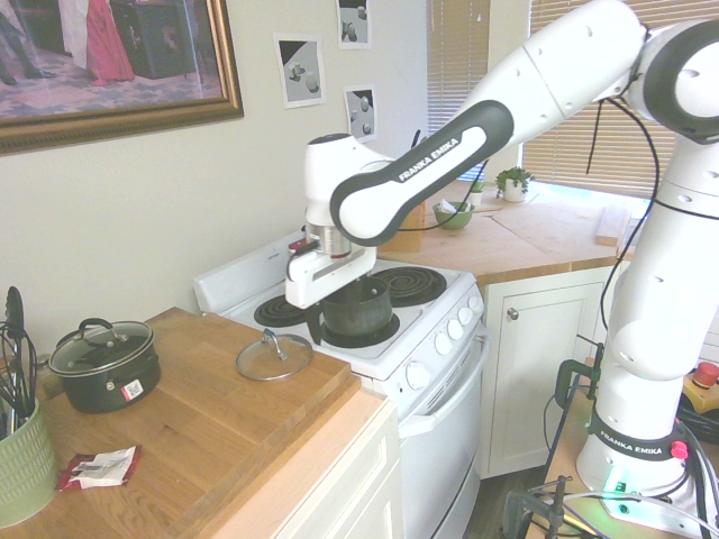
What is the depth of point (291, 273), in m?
0.695
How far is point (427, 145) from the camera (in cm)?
54.8
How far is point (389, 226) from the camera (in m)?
0.585
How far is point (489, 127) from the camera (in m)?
0.529
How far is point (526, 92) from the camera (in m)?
0.533
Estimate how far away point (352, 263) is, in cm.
78.7
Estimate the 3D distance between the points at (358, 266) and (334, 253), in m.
0.099
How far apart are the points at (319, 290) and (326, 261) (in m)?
0.050
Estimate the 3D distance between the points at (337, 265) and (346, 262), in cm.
2.3
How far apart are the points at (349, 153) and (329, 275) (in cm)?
20.5
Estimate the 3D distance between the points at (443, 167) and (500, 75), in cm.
13.1
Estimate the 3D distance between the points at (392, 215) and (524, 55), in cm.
24.6
